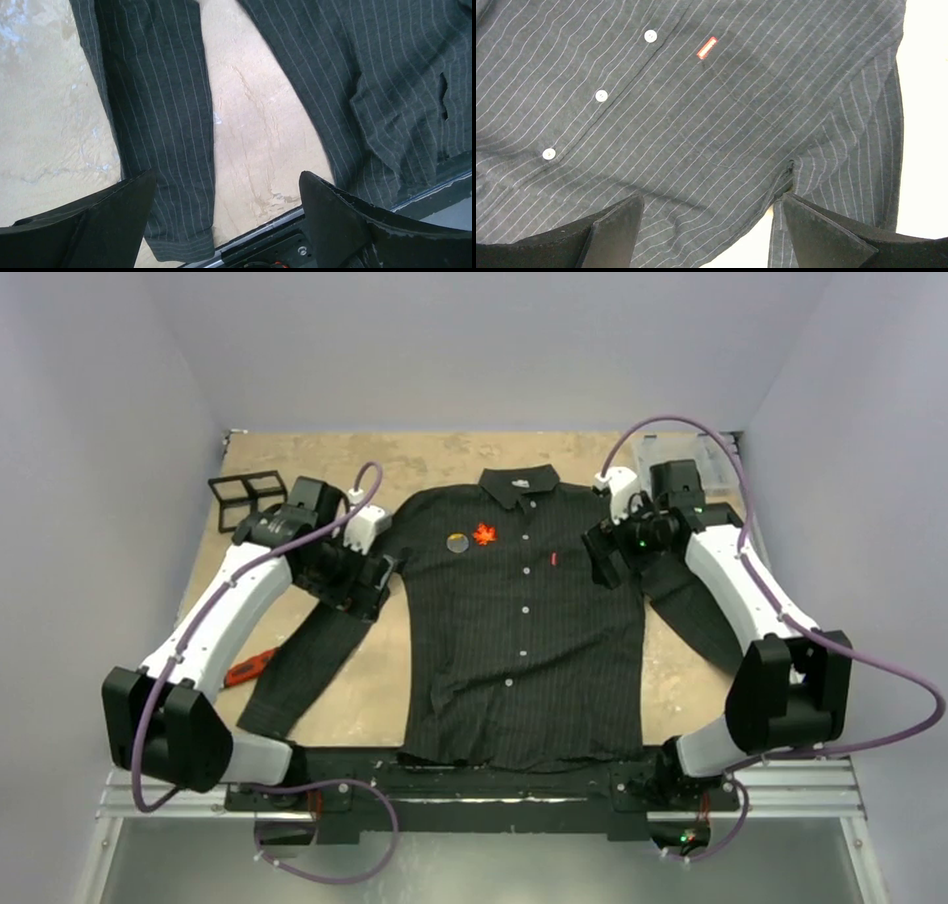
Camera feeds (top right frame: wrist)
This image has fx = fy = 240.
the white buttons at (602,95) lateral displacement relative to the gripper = left: 0.118 m
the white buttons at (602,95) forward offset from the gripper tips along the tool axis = 0.137 m
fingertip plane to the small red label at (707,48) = 0.161 m
